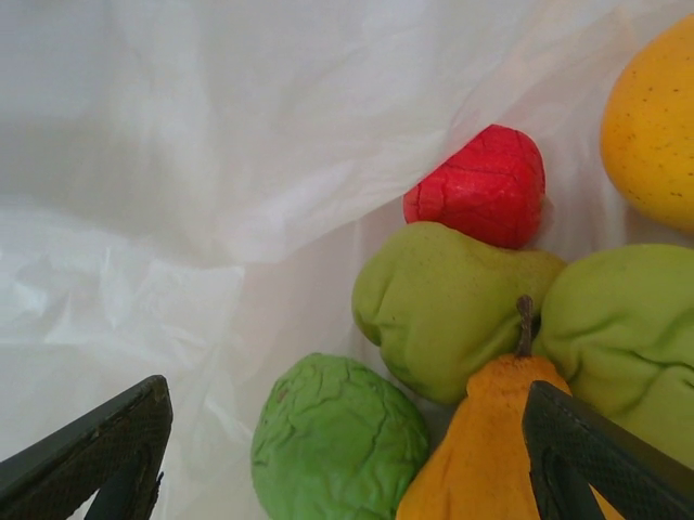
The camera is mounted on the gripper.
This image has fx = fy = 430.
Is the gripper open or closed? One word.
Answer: Open
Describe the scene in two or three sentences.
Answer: Several colourful fruit-like objects, some of them wrinkled, lie grouped on the right side of a thin white sheet of plastic-like material. They are green, orange, yellow and red. Two dark gripper fingers reach in from the bottom corners.
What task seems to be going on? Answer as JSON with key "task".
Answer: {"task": "picking up fruit-like objects"}
Is the wrinkled green fruit located at column 342, row 439 more remote from the camera than the orange pear located at column 488, row 466? Answer in JSON.
Answer: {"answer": true}
